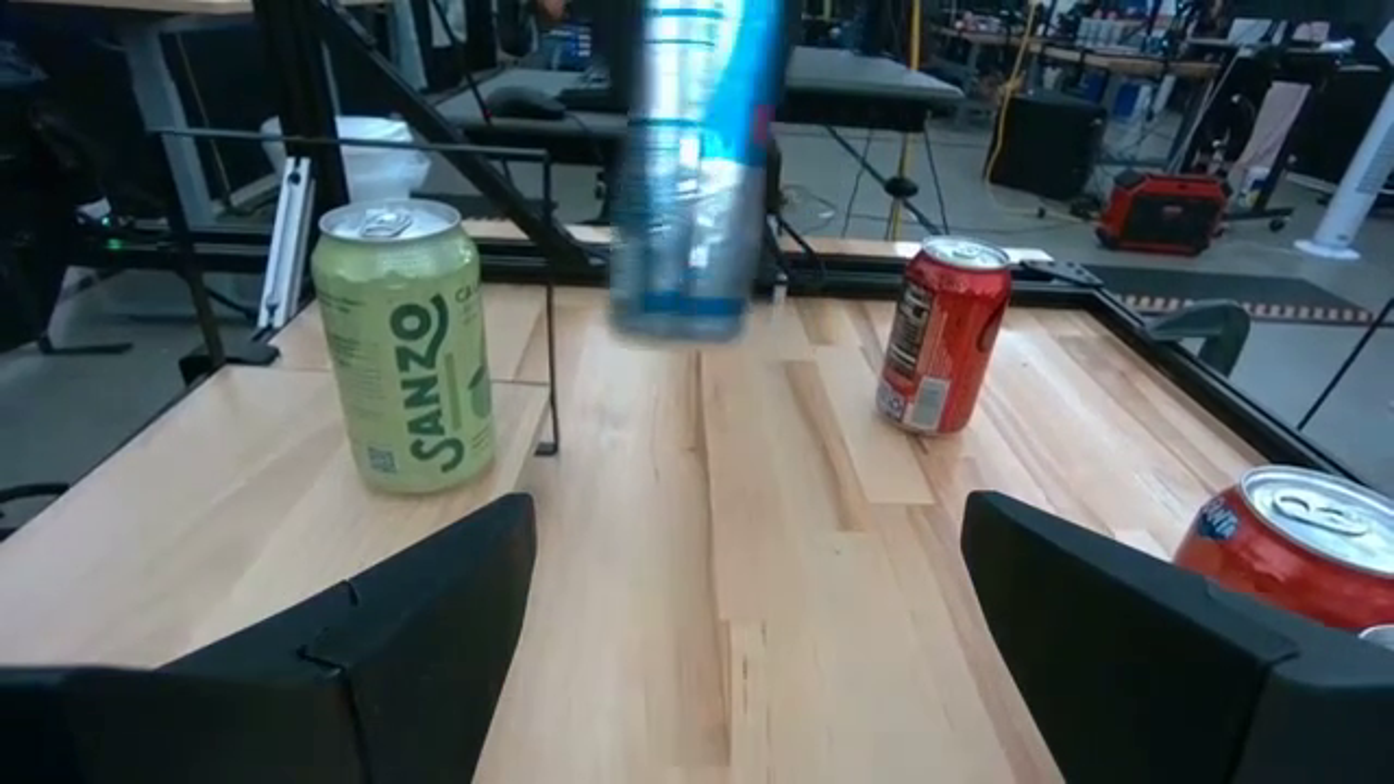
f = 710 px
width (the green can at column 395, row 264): 0.062 meters.
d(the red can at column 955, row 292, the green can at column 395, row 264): 0.313 meters.
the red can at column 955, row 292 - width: 0.062 meters.
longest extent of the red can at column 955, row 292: 0.126 meters.
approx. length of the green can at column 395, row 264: 0.128 meters.
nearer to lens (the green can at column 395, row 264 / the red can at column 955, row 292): The green can.
